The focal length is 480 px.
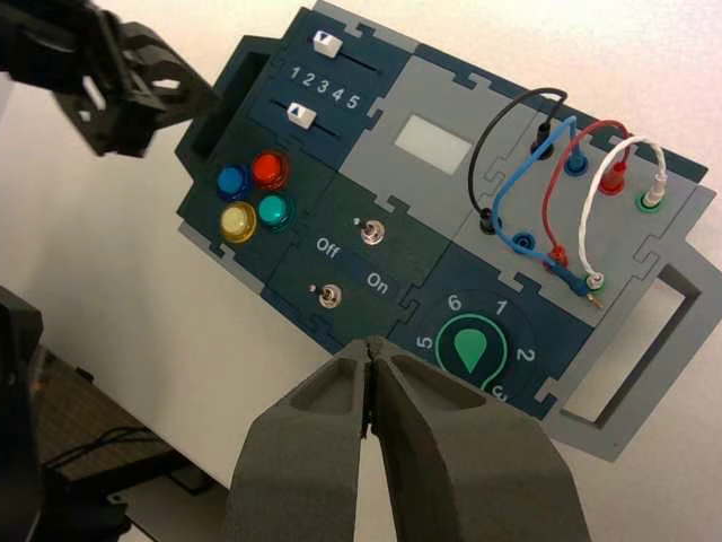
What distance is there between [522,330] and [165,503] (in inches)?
21.17

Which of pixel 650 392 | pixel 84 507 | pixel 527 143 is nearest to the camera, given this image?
pixel 650 392

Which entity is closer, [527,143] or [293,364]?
[527,143]

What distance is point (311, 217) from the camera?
14.09 inches

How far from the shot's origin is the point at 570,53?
15.48 inches

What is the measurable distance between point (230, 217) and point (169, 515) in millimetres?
433

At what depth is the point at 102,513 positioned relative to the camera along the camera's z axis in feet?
1.788

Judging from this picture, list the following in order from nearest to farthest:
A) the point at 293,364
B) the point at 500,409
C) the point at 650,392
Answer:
the point at 500,409
the point at 650,392
the point at 293,364

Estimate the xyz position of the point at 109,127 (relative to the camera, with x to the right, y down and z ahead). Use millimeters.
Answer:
(-134, -77, 248)

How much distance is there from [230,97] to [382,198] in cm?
16.9

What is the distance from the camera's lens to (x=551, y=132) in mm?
297

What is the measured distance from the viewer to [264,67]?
1.284 ft

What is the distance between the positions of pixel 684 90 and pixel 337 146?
0.260 meters

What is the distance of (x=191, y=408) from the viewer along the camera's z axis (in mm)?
466

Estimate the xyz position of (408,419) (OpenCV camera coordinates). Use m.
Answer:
(0.009, 0.029, 0.094)

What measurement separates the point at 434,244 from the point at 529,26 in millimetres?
226

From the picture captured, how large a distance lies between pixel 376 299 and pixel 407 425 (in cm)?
23.8

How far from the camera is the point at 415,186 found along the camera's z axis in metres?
0.335

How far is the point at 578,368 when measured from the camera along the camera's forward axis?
28.6 centimetres

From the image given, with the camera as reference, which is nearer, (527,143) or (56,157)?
(527,143)

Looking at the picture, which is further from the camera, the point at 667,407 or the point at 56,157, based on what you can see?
the point at 56,157

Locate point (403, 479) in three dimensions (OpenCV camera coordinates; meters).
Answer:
(0.009, 0.047, 0.108)

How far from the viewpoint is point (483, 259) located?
1.025 feet
